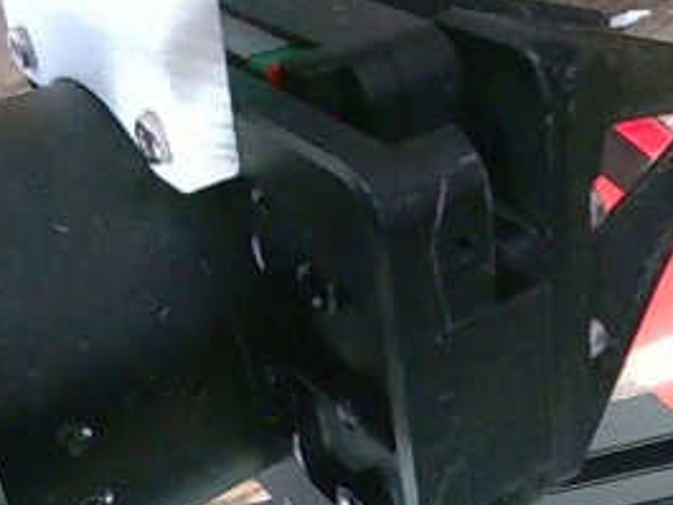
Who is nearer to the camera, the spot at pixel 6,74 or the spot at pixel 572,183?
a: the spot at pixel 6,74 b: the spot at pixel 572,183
b

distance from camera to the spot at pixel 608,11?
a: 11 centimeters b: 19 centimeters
b

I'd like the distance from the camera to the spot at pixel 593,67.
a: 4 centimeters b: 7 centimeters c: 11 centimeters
c

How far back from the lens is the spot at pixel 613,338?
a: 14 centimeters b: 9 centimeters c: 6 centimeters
a

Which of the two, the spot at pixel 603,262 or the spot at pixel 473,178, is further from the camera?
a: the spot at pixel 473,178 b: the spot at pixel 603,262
b

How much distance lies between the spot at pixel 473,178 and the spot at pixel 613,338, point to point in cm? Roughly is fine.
6 centimeters

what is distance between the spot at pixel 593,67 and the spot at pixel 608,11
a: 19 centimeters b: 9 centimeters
b

